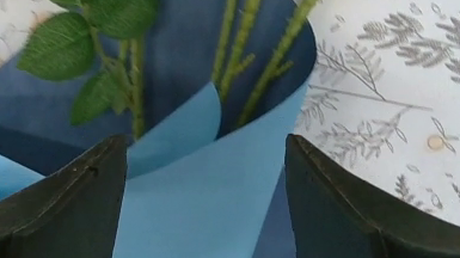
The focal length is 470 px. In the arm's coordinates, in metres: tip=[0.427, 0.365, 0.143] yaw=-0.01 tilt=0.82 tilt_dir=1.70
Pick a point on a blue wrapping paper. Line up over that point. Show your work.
Blue wrapping paper: at (201, 188)
Going straight down, the gripper lands at: (236, 106)
Offset right in the image: about -0.007 m
Offset up in the image: about -0.024 m
Image right, in the arm's axes = (cos(yaw), sin(yaw)) = (cos(-0.01), sin(-0.01)) = (1.000, -0.010)
Image up, in the arm's axes = (-sin(yaw), cos(yaw)) = (0.010, 1.000)
Move = offset right * image right + offset up * image up = -0.007 * (1.000, -0.010) + (-0.024) * (0.010, 1.000) = (-0.007, -0.024) m
Target = tip + move = (0.427, 0.365) + (-0.007, -0.024) = (0.420, 0.341) m
Length of the move = sqrt((-0.007)^2 + (-0.024)^2) = 0.025 m
Lined up to begin with (within 0.02 m)? 0.025 >= 0.02, so no
